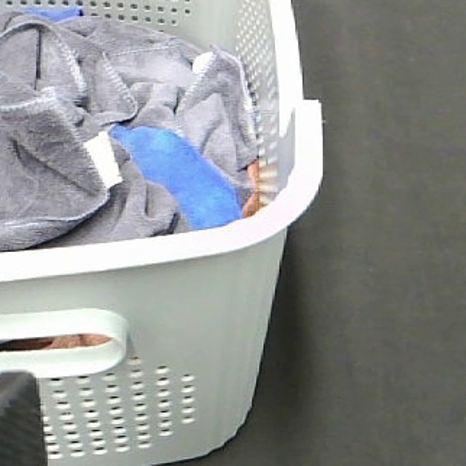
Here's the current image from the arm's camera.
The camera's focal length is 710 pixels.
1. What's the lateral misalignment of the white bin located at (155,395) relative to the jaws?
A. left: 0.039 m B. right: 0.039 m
A. left: 0.039 m
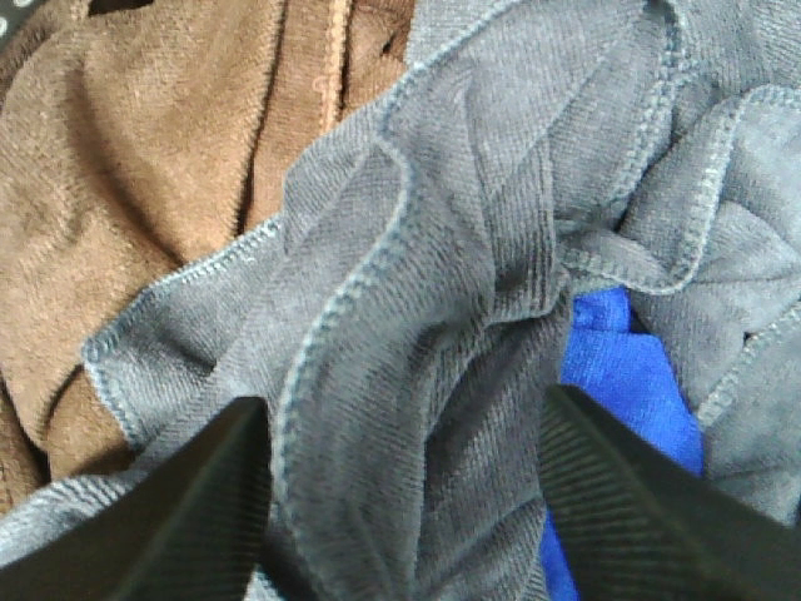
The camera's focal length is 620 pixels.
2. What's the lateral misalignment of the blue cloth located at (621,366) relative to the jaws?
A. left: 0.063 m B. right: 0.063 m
B. right: 0.063 m
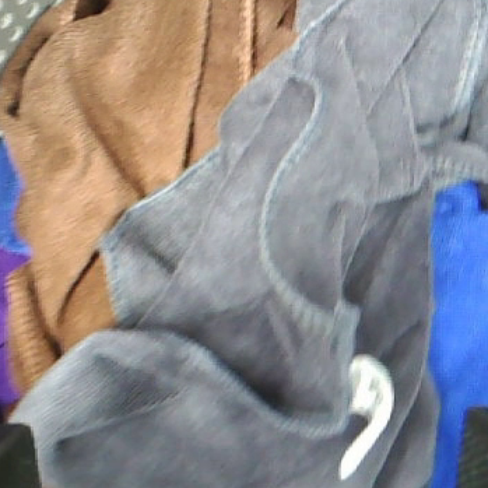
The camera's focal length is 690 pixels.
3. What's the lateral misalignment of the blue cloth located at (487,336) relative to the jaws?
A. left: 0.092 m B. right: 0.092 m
B. right: 0.092 m
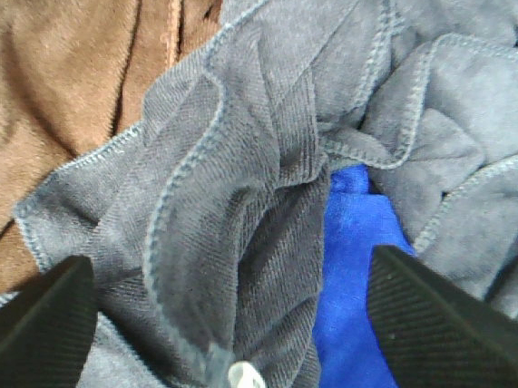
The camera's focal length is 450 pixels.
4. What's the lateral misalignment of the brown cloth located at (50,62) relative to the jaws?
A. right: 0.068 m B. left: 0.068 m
B. left: 0.068 m
